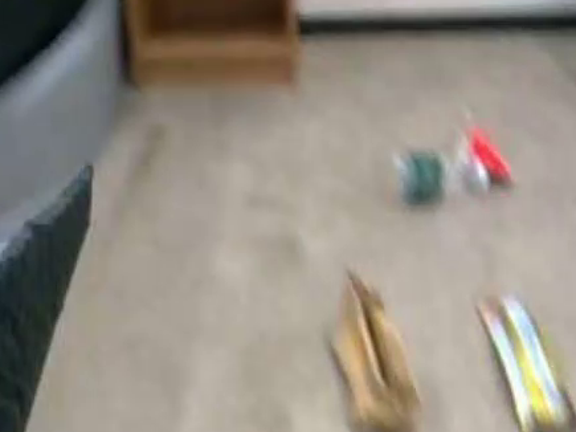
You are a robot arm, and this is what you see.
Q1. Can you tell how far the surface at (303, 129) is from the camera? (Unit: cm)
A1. 140.5 cm

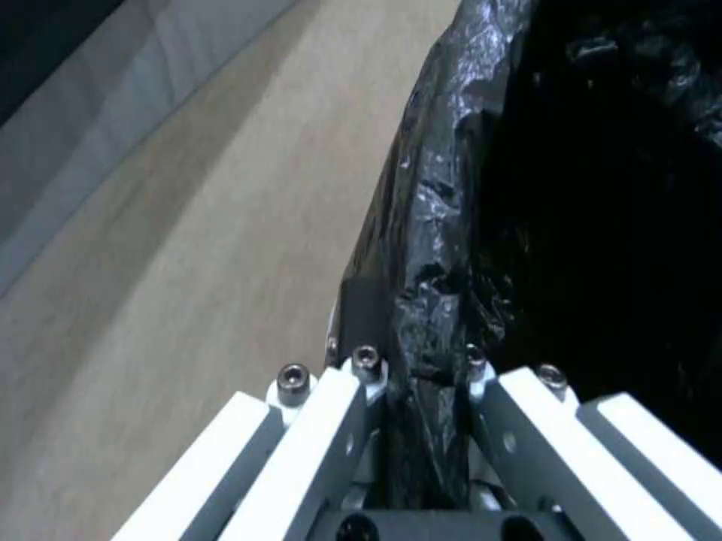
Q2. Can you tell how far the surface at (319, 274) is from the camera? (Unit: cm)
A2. 50.0 cm

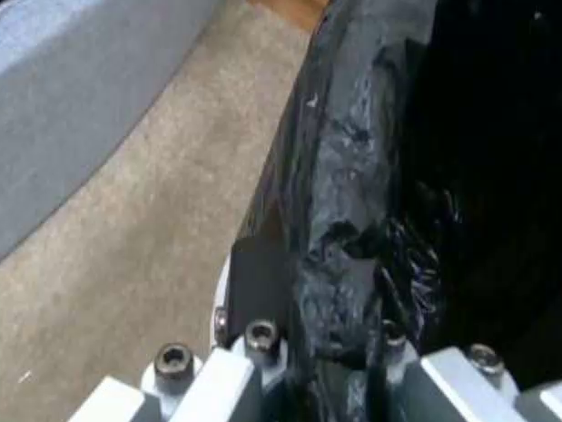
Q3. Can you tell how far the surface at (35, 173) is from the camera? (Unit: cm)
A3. 45.8 cm

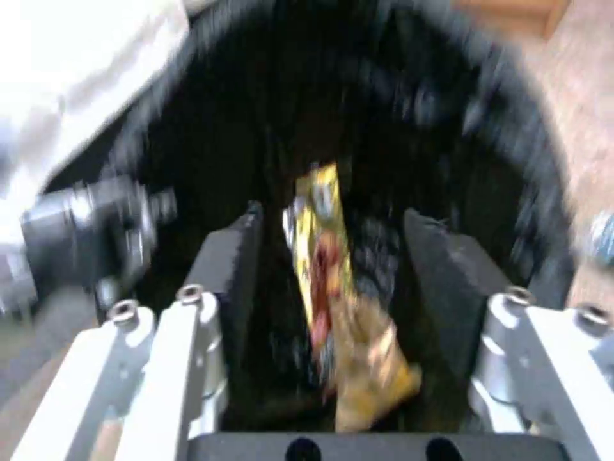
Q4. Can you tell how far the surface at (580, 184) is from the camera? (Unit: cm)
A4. 58.5 cm

